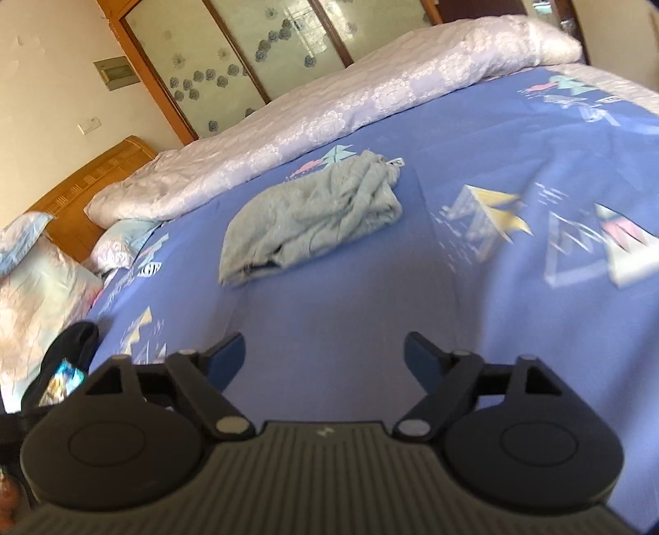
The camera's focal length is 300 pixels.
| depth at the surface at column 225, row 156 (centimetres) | 102.8 |
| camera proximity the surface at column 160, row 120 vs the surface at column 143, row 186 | surface at column 143, row 186 |
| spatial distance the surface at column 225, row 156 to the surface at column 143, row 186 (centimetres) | 43.8 |
